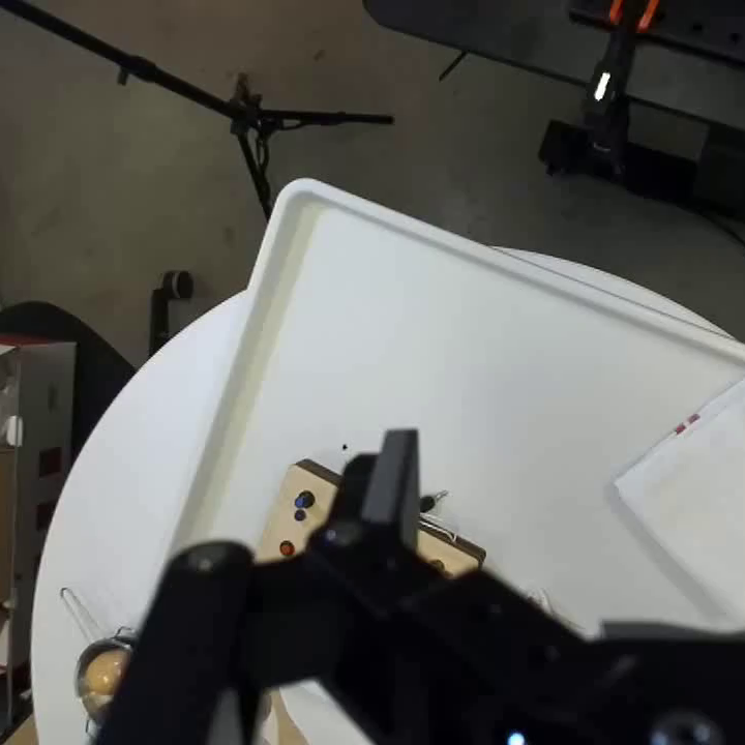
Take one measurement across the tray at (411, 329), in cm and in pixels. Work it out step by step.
Actual span: about 27.9 cm
Edge pixels: (563, 614), (660, 313)
Span in the image = sqrt((660 - 563)^2 + (614 - 313)^2) = 316 px
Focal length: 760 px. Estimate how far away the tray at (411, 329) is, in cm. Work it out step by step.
Depth = focal length * actual span / span in the image = 760 * 27.9 / 316 = 67.1 cm
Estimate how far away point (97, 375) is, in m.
1.16
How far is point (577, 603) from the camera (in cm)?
67.2
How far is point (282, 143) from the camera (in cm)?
160.7
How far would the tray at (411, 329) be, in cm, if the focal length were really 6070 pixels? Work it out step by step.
Depth = focal length * actual span / span in the image = 6070 * 27.9 / 316 = 535.9 cm
